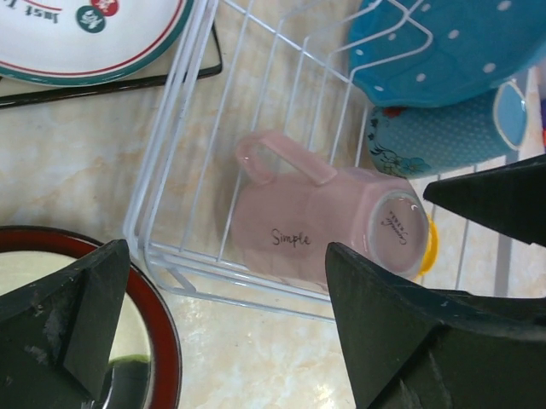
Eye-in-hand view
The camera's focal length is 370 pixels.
Prompt: If the picture stays fixed, which way must the frame move to put the blue polka-dot plate at <475, 40> in the centre, right or left?
Response: right

Prompt: Fill the blank with left or right so the sentence is incorrect for the camera view: 'The gripper is not to the ___ of the pink cup.'
Response: left

